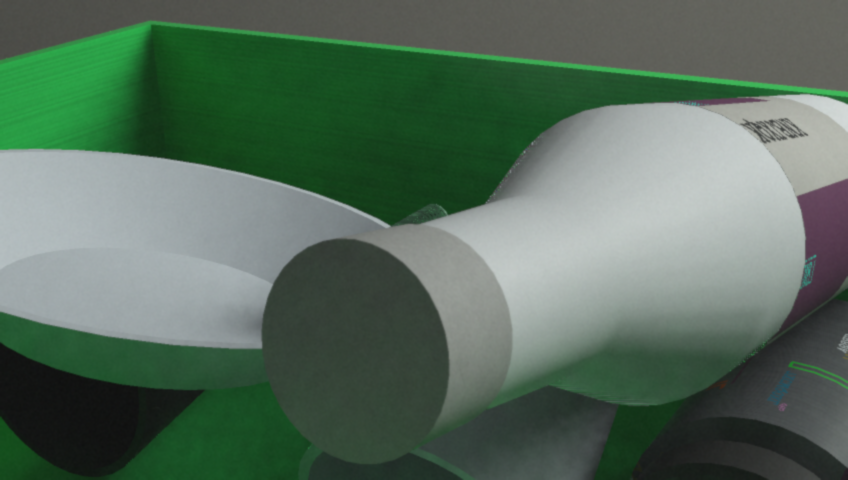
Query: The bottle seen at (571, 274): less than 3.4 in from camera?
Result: No
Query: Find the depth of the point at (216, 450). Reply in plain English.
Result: The camera sees the point at (216, 450) at a depth of 16 in.
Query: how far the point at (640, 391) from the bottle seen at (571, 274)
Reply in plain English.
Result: In the real scene, the point at (640, 391) and the bottle seen at (571, 274) are separated by 2 in, point to point.
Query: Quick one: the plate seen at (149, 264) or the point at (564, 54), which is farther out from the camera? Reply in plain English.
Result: Measured from the camera, the farther of the point at (564, 54) and the plate seen at (149, 264) is the point at (564, 54).
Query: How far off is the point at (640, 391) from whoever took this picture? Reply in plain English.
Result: The camera's distance to the point at (640, 391) comes out to 8 in.
